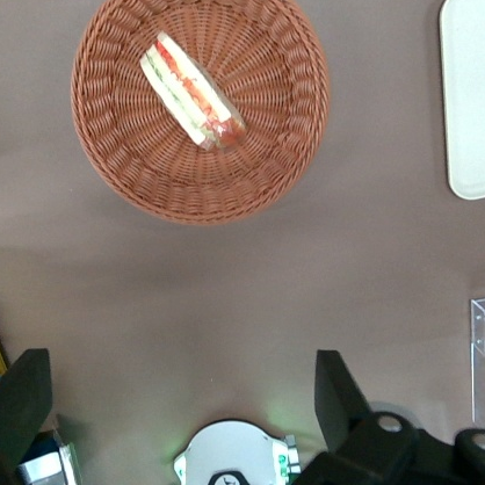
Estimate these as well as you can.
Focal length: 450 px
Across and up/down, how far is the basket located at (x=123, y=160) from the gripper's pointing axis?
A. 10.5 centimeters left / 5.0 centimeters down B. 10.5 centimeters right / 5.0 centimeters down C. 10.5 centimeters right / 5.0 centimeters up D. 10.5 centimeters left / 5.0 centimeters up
D

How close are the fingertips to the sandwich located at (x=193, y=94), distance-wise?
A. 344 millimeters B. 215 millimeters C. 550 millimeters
A

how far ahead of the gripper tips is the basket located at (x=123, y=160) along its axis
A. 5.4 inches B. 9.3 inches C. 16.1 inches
C

